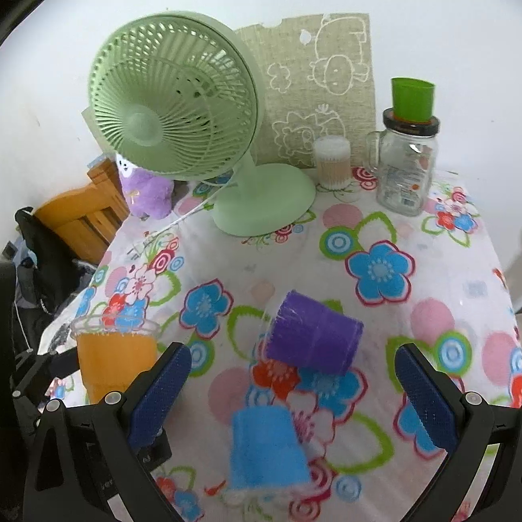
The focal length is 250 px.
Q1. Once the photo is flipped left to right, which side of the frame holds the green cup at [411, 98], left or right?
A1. Left

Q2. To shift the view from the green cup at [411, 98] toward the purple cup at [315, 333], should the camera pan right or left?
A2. Left

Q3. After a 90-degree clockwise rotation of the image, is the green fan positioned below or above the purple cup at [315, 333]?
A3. Above

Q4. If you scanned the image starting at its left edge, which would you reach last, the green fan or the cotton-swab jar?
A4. The cotton-swab jar

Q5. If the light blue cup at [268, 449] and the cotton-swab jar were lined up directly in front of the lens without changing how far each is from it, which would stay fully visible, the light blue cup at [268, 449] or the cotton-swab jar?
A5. The light blue cup

